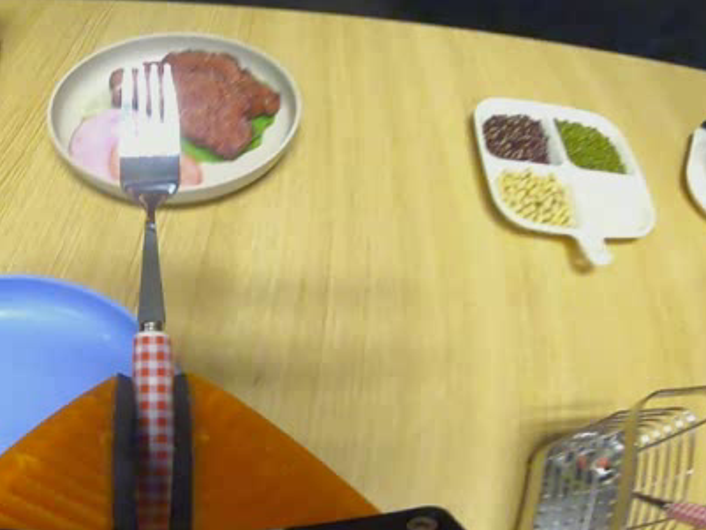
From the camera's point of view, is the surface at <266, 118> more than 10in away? Yes
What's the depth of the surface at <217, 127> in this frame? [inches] 16.3in
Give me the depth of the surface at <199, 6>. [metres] 0.581m
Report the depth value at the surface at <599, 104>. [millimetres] 548mm
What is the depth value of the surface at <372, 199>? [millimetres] 425mm
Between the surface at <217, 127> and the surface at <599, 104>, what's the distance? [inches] 15.6in
